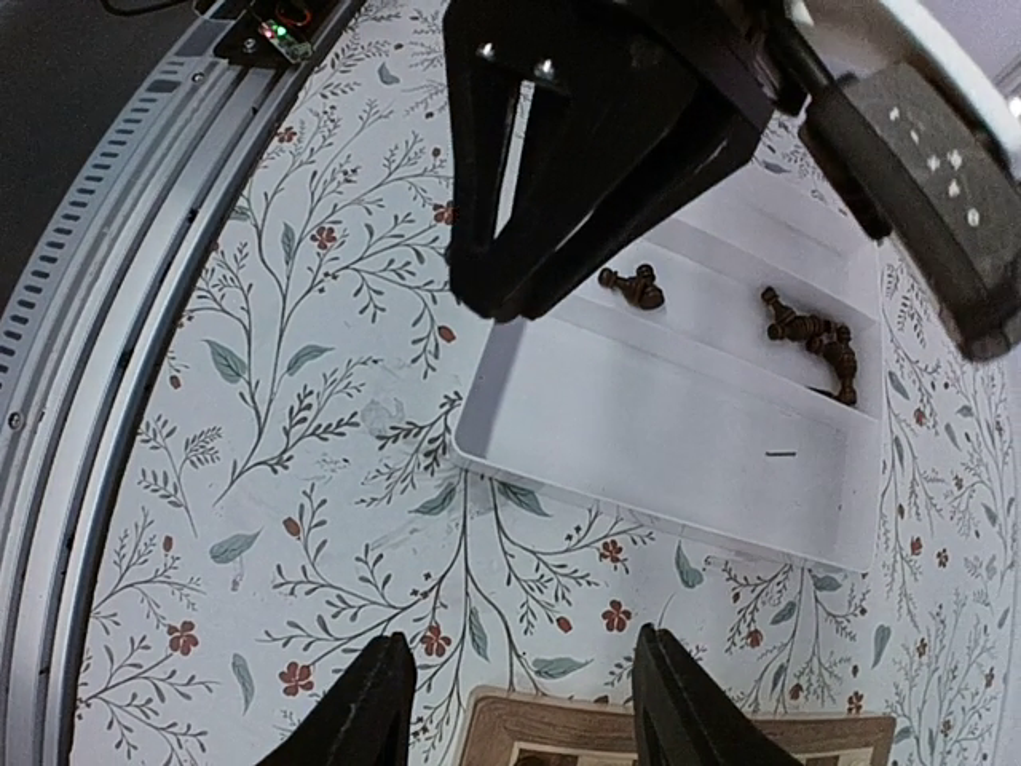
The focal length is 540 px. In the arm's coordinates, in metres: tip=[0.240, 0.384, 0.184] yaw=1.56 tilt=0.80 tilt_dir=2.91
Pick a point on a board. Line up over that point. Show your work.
Board: at (602, 730)
Spot straight below the gripper: (443, 598)
Error right in the picture ≈ 0.073 m
Error up in the picture ≈ -0.069 m
Picture right, in the arm's axes = (cos(yaw), sin(yaw)) = (cos(1.56), sin(1.56)) = (0.011, 1.000)
Picture up, in the arm's axes = (-sin(yaw), cos(yaw)) = (-1.000, 0.011)
Move = error right × picture right + error up × picture up = 0.073 × (0.011, 1.000) + (-0.069) × (-1.000, 0.011) = (0.070, 0.072) m
Goal = tip + move = (0.240, 0.384) + (0.070, 0.072) = (0.310, 0.456) m
Distance to move = √(0.070² + 0.072²) = 0.100 m
Lined up to begin with (within 0.02 m)? 0.100 ≥ 0.02, so no
